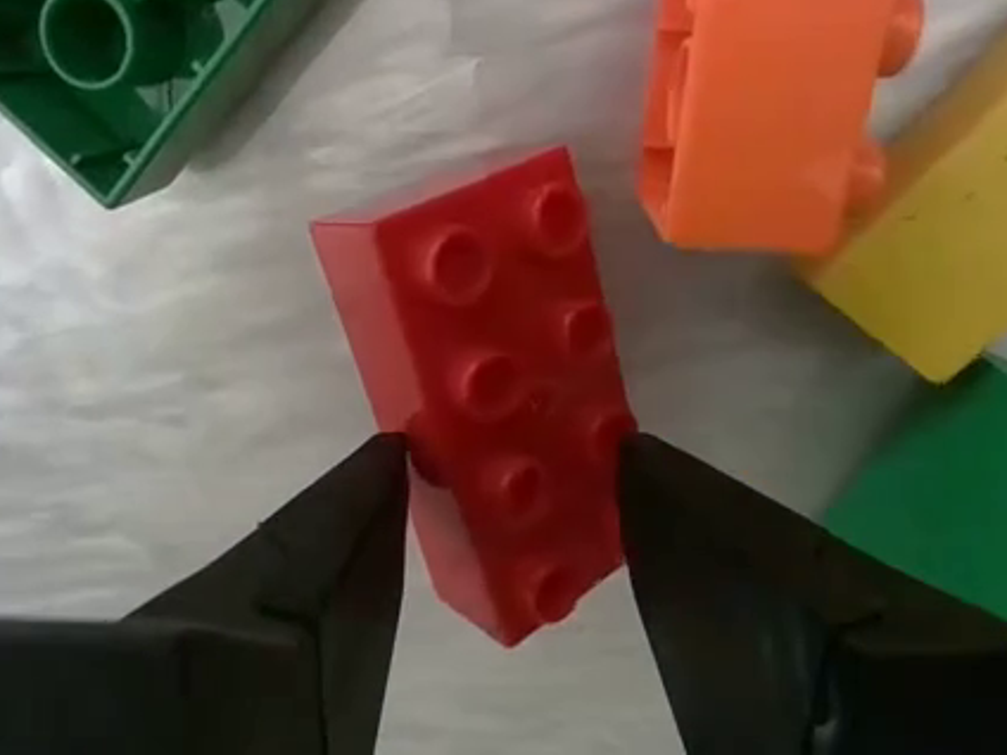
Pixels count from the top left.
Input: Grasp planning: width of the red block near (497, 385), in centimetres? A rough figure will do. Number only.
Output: 3
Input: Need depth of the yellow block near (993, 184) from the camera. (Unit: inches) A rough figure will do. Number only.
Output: 4
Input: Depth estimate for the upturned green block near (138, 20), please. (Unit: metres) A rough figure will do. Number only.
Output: 0.10
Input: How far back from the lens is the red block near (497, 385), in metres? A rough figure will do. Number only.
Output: 0.10
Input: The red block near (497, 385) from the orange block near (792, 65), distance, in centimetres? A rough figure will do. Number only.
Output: 5
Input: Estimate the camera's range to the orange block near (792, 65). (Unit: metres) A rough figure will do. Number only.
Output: 0.08
